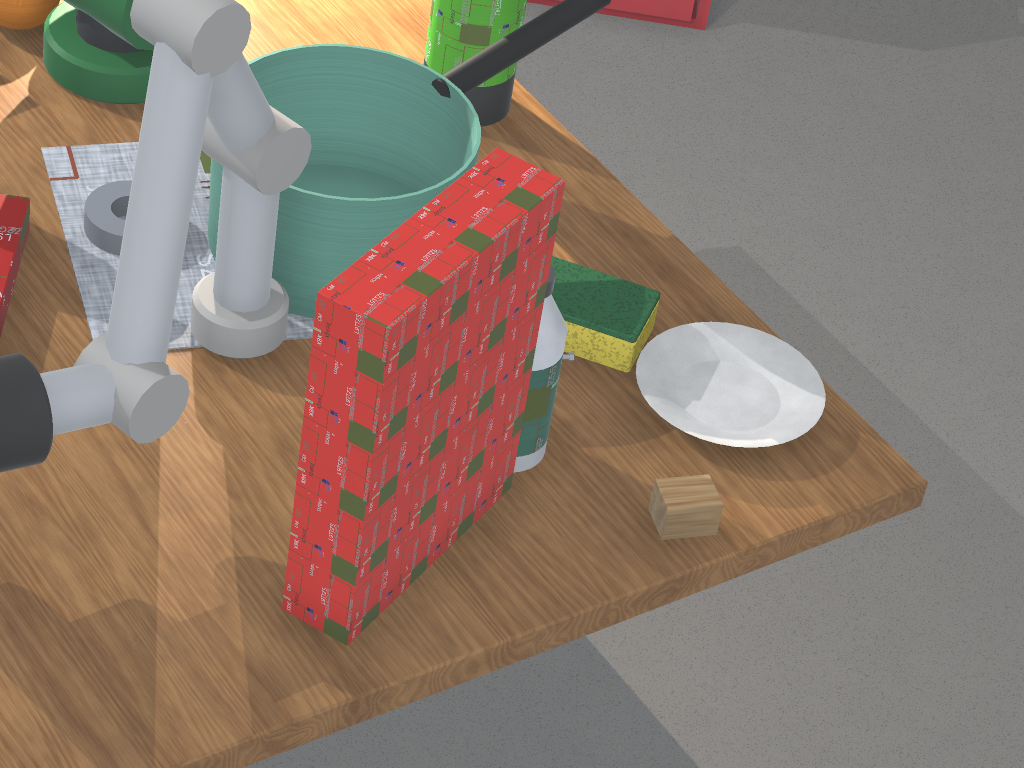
What is the depth value of point (508, 13), in m?
Answer:
2.25
How much more distant than the box at (418, 391) is point (730, 20), in m?
Answer:
2.47
what depth is point (482, 5) at
Use m.
Answer:
2.24
Camera distance of the block at (685, 507), in m?
Answer:
1.95
